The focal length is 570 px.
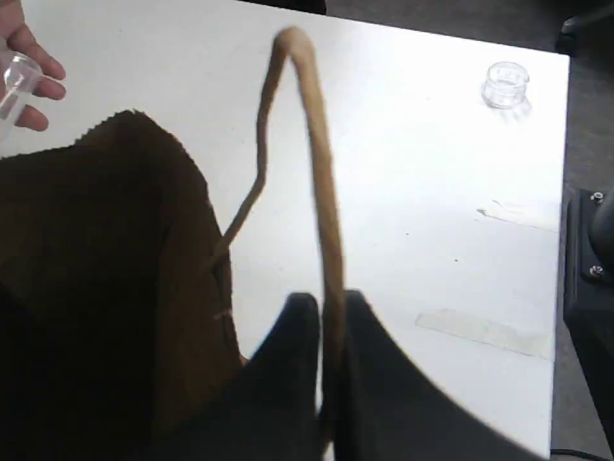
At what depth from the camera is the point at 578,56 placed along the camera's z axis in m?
1.817

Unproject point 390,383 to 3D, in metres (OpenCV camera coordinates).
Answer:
(0.012, 0.021, 0.082)

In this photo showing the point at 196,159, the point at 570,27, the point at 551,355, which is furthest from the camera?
the point at 570,27

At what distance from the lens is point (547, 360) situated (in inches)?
16.70

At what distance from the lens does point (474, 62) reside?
24.11 inches

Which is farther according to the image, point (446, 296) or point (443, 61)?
point (443, 61)

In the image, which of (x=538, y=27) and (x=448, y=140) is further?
(x=538, y=27)

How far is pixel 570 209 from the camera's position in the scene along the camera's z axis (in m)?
0.486

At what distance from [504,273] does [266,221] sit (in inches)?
7.96

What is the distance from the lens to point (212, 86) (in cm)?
60.5

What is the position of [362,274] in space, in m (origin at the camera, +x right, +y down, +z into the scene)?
(0.045, 0.036, 0.470)

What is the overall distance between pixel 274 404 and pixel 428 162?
1.581 ft

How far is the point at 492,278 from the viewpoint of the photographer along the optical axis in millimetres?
463

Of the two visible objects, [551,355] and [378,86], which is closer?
[551,355]

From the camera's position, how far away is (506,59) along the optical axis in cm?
61.2

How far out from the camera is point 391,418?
0.072m

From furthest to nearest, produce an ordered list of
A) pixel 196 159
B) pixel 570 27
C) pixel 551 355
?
1. pixel 570 27
2. pixel 196 159
3. pixel 551 355

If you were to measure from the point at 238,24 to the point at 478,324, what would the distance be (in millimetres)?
438

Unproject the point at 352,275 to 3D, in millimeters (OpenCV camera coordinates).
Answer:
(37, 37, 471)

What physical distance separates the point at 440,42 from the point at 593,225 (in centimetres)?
28.8

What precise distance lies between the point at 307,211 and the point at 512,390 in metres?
0.216

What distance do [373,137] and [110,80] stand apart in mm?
291

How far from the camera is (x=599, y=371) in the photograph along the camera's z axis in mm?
432
